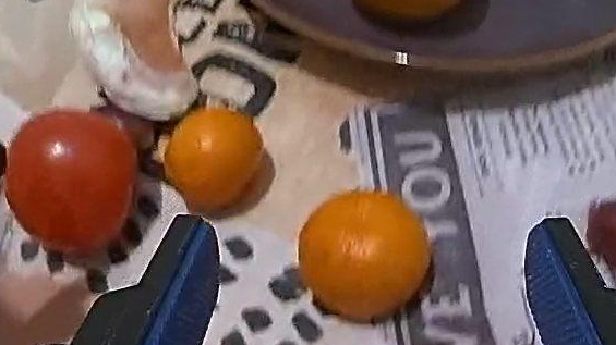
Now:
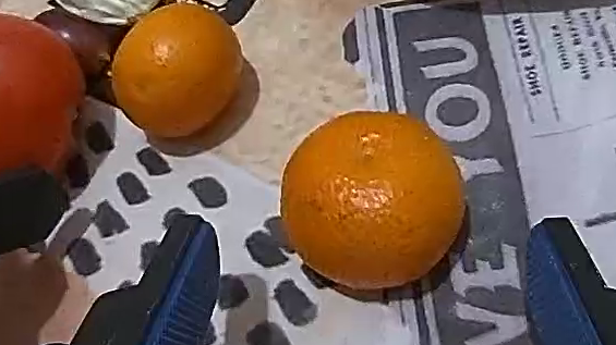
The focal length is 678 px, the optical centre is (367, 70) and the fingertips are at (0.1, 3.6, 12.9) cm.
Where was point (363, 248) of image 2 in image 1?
[358, 284]
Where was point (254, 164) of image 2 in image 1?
[273, 228]
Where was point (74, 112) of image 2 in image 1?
[131, 188]
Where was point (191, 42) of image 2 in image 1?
[226, 136]
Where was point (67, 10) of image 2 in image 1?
[120, 106]
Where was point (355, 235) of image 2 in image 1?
[352, 275]
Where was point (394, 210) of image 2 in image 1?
[380, 257]
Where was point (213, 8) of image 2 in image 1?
[236, 107]
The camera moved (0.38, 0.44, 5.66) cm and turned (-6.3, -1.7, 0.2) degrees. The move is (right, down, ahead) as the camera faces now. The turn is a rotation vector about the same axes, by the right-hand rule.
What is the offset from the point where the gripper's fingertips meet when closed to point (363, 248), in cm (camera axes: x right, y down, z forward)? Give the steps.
In image 1: (358, 284)
Lens distortion: too large to triangulate
Depth ≈ 12.5 cm
Right of the camera = (x - centre x) × depth / focal length = (363 - 367) × 12.5 / 678 = -0.1 cm
Down from the camera = (y - centre y) × depth / focal length = (248 - 70) × 12.5 / 678 = 3.3 cm
From the fingertips = (right, down, depth) - fingertips = (-0.1, 3.3, 12.5) - (0.1, 3.6, 12.9) = (-0.2, -0.3, -0.4) cm
If I closed now, would that point be between the fingertips? yes
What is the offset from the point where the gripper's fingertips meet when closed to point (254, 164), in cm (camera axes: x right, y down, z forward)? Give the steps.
In image 1: (273, 228)
Lens distortion: small
With the camera's turn undone = (273, 228) rotated by (6.3, 1.7, -0.2) degrees = (295, 151)
Shift in x = 295 - 254 = 41 px
Pixels from centre = 295 - 367 = -72 px
Depth = (focal length × move right - pixels from centre × move ahead) / shift = (678 × 0.38 - (-72) × 5.66) / 41 = (257.64 - (-407.52)) / 41 = 665.16 / 41 = 16.2 cm
Right of the camera = (x - centre x) × depth / focal length = (254 - 367) × 16.2 / 678 = -2.7 cm
Down from the camera = (y - centre y) × depth / focal length = (164 - 70) × 16.2 / 678 = 2.2 cm
From the fingertips = (right, down, depth) - fingertips = (-2.7, 2.2, 16.2) - (0.1, 3.6, 12.9) = (-2.8, -1.4, 3.3) cm
If I closed now, would that point be between the fingertips? no
